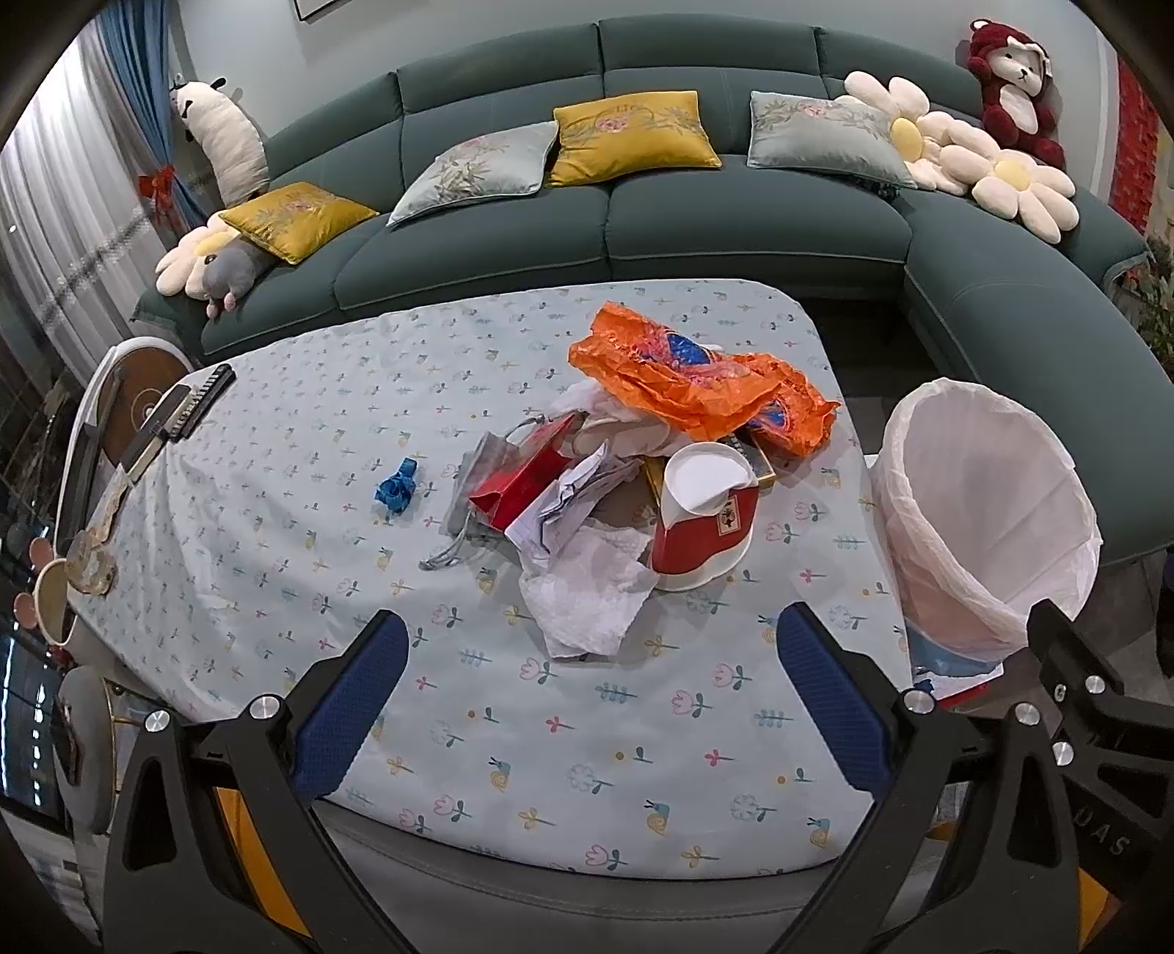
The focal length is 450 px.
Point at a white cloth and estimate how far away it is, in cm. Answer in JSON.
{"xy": [588, 594], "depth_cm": 27.4}
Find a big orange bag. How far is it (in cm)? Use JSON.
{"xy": [706, 392], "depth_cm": 27.8}
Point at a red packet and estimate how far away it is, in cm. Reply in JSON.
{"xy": [511, 488], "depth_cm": 29.7}
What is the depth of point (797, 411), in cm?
35.3
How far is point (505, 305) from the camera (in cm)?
54.9
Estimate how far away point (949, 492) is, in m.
0.398
